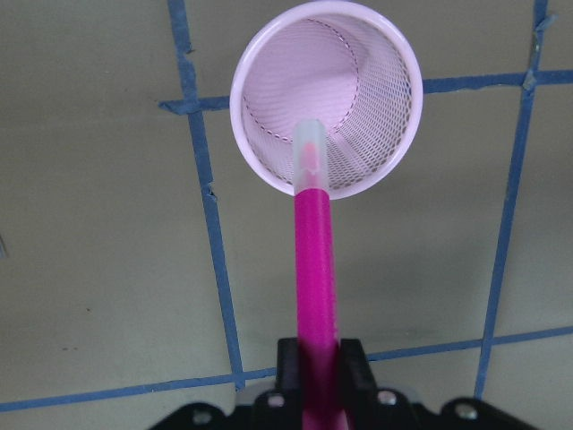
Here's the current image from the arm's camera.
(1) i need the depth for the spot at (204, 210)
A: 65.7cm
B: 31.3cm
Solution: B
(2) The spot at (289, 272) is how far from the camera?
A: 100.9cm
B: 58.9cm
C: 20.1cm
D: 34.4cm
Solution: D
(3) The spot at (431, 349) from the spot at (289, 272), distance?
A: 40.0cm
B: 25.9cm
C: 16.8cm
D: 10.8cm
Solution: C
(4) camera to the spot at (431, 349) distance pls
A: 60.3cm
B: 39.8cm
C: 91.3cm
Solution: B
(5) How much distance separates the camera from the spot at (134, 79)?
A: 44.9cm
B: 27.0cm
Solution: B
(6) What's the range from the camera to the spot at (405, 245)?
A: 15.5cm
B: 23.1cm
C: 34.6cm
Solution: C
